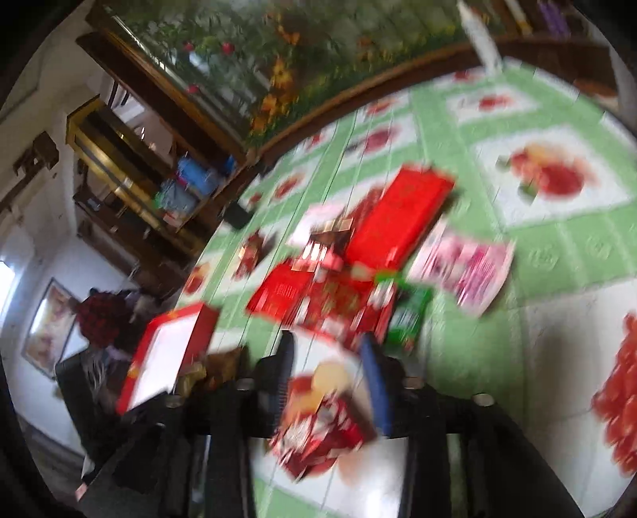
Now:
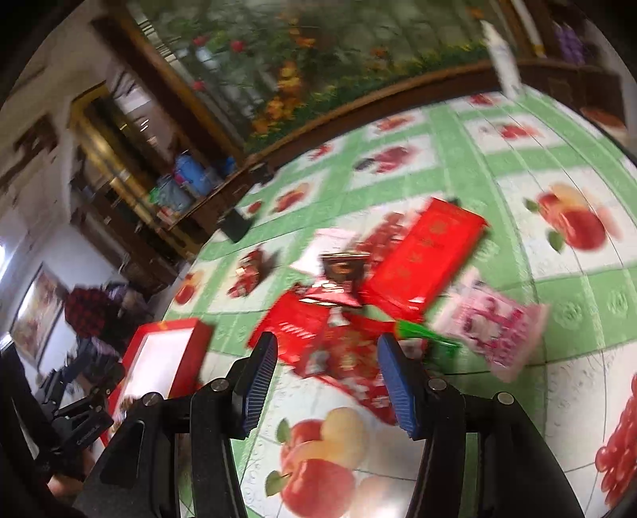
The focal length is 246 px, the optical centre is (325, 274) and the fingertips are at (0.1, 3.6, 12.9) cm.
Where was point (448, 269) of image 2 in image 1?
[417, 224]
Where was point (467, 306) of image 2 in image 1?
[433, 253]
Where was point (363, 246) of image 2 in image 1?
[348, 217]
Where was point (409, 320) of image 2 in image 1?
[385, 273]
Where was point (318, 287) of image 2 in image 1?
[306, 257]
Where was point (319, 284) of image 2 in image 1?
[307, 254]
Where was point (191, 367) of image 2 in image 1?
[198, 347]
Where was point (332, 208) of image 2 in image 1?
[322, 189]
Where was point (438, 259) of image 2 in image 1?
[407, 217]
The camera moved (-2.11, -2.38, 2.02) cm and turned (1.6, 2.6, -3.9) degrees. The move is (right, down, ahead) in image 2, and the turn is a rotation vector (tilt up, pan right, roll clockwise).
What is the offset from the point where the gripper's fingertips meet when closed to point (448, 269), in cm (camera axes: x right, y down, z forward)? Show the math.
Match in image 1: (417, 224)
Lens distortion: too large to triangulate
Depth by eye ≈ 15.3 cm
Right of the camera ≈ 8.4 cm
Down from the camera ≈ -0.4 cm
Offset = (right, down, depth) - fingertips = (8.4, -0.4, 15.3) - (0.1, 3.6, 12.9) = (8.3, -4.0, 2.4) cm
Between the fingers? no
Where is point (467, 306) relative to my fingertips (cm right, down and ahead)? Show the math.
Match in image 1: (433, 253)
Lens distortion: too large to triangulate
Depth by eye ≈ 12.9 cm
Right of the camera ≈ 8.5 cm
Down from the camera ≈ 1.9 cm
Offset = (right, down, depth) - fingertips = (8.5, 1.9, 12.9) - (0.1, 3.6, 12.9) = (8.4, -1.7, 0.0) cm
Between the fingers? no
